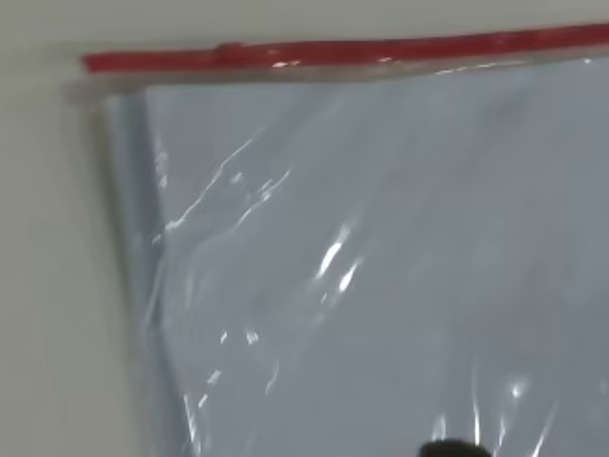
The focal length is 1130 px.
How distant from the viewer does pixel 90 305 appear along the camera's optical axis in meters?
0.451

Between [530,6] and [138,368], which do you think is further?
[530,6]

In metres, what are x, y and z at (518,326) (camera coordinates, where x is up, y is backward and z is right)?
(-0.044, -0.513, 0.096)

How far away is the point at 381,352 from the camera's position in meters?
0.487

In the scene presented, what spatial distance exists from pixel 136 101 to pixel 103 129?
0.019 meters

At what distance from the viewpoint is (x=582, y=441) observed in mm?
510

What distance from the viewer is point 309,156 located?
1.654 feet

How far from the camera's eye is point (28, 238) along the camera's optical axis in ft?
1.478

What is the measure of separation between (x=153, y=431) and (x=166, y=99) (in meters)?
0.142

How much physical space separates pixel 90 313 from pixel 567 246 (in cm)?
22.4

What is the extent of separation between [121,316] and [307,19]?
0.558 feet

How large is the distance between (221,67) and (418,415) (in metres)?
0.172

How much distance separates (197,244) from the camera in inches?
18.69

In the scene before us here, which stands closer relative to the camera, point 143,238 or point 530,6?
point 143,238

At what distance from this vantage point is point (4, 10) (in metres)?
0.477

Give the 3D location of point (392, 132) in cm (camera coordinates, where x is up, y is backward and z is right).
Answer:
(4.4, -51.9, 4.0)

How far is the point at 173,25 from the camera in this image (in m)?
0.504

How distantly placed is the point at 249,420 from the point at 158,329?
52 mm

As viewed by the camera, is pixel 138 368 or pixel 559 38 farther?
pixel 559 38

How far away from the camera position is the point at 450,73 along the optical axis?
0.537 metres

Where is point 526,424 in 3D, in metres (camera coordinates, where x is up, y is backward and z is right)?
(-0.086, -0.501, 0.098)
